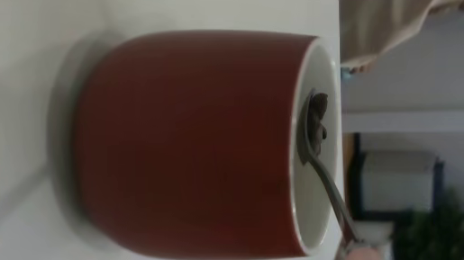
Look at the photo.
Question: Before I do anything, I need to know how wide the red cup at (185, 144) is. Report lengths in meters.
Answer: ~0.114m.

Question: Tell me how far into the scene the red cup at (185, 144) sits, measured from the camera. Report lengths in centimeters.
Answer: ~18.2cm.

